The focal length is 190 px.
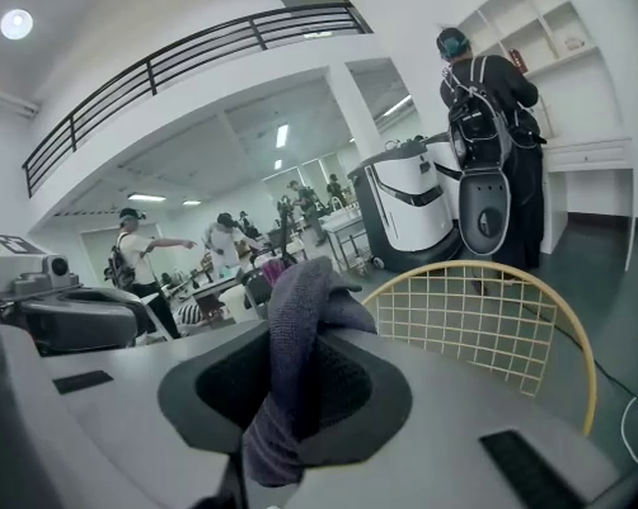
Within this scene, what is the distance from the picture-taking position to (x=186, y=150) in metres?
2.480

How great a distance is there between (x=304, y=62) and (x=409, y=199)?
1950 millimetres

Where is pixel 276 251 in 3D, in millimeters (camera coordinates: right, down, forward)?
(-447, -22, 1998)

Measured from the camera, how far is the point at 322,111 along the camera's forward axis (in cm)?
333.0

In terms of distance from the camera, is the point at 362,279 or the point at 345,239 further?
the point at 345,239

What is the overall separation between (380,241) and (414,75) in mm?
2062

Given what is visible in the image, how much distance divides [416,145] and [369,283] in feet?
4.142

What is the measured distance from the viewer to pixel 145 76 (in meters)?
1.198

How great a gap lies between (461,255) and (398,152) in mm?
1039

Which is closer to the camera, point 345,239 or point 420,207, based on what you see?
point 420,207

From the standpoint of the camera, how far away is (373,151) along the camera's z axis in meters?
2.009

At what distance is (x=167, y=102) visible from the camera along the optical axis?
129.5 cm

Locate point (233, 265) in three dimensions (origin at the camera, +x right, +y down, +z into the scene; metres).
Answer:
(-1.028, 0.157, 2.183)

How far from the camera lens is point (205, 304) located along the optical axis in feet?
6.740

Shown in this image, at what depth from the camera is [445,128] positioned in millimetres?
1761

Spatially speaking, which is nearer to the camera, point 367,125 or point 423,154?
point 423,154

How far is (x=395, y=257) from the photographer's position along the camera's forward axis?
1706mm

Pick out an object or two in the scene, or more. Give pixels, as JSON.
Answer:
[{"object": "cloth", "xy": [299, 354]}]
